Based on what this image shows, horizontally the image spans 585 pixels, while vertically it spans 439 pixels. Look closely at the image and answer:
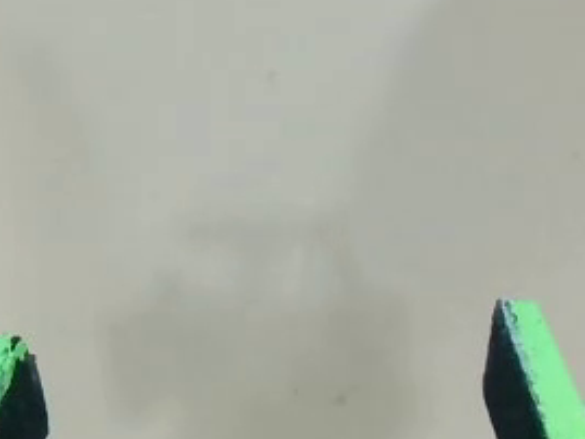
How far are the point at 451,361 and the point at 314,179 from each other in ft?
0.456

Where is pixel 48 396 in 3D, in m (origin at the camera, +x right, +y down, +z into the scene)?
(-0.137, 0.103, 0.431)

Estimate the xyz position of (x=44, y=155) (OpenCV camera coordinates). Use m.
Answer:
(-0.147, -0.037, 0.451)

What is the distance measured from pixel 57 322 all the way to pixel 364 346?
0.588 ft

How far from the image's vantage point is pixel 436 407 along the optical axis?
0.466 m

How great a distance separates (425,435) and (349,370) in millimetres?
63

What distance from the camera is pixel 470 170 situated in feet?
1.605

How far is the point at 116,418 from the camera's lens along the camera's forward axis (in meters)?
0.436

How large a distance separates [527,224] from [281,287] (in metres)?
0.162

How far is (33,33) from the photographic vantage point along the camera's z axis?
0.464 meters

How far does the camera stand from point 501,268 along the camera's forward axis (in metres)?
0.483

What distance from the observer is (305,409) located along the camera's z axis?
0.454 metres

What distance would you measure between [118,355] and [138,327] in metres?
0.020

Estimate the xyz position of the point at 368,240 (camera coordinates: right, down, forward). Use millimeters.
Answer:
(46, 13, 473)

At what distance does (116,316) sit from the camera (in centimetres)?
44.4

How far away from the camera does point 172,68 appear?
1.547 feet

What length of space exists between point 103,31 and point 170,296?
0.169m

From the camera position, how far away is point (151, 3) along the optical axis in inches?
18.81
